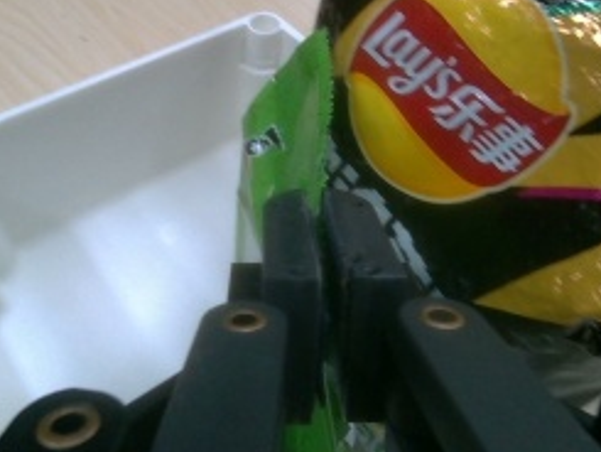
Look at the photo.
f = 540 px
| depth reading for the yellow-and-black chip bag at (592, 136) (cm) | 11 |
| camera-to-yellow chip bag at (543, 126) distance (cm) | 12 |
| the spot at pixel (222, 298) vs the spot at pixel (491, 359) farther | spot at pixel (222, 298) |
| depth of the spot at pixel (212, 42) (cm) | 26 |
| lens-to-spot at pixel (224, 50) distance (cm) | 27 |
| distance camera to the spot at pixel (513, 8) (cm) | 12 |
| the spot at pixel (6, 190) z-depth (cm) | 24 |
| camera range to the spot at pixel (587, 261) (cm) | 11 |
